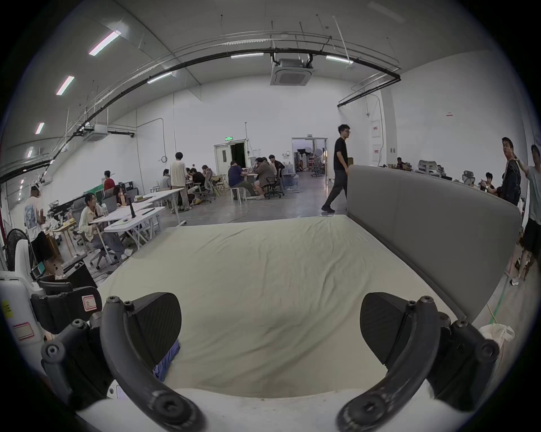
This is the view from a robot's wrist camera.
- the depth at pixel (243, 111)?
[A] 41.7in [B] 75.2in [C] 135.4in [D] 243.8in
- D
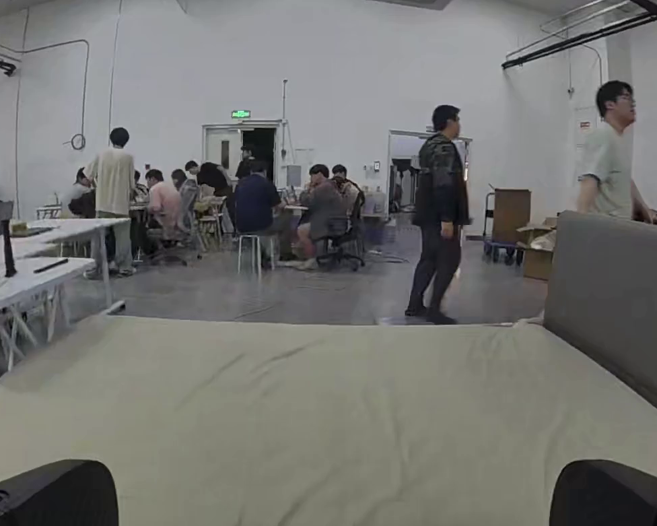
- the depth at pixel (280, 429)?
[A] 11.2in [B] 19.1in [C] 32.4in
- C
